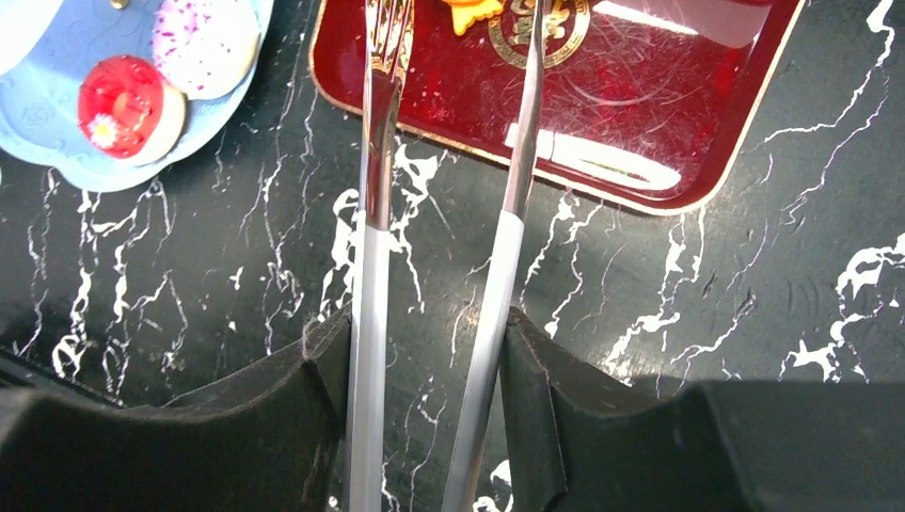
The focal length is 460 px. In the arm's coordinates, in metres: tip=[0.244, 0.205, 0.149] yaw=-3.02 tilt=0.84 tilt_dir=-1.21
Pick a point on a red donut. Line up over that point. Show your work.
Red donut: at (130, 104)
Spot straight below the gripper: (493, 275)
Offset right in the picture ≈ -0.214 m
Offset up in the picture ≈ 0.105 m
Picture right, in the arm's axes = (cos(yaw), sin(yaw)) = (cos(-3.02), sin(-3.02)) = (-0.993, -0.121)
Picture up, in the arm's axes = (-sin(yaw), cos(yaw)) = (0.121, -0.993)
Move = offset right × picture right + offset up × picture up = -0.214 × (-0.993, -0.121) + 0.105 × (0.121, -0.993) = (0.225, -0.078) m
Target = tip + move = (0.244, 0.205) + (0.225, -0.078) = (0.469, 0.127) m
Length of the move = √(0.225² + (-0.078)²) = 0.238 m
Already lined up (within 0.02 m)? 0.238 ≥ 0.02, so no
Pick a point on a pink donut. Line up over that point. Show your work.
Pink donut: at (205, 37)
Spot straight below the gripper: (493, 275)
Offset right in the picture ≈ -0.155 m
Offset up in the picture ≈ 0.136 m
Picture right, in the arm's axes = (cos(yaw), sin(yaw)) = (cos(-3.02), sin(-3.02)) = (-0.993, -0.121)
Picture up, in the arm's axes = (-sin(yaw), cos(yaw)) = (0.121, -0.993)
Move = offset right × picture right + offset up × picture up = -0.155 × (-0.993, -0.121) + 0.136 × (0.121, -0.993) = (0.170, -0.116) m
Target = tip + move = (0.244, 0.205) + (0.170, -0.116) = (0.414, 0.089) m
Length of the move = √(0.170² + (-0.116)²) = 0.206 m
Already lined up (within 0.02 m)? 0.206 ≥ 0.02, so no
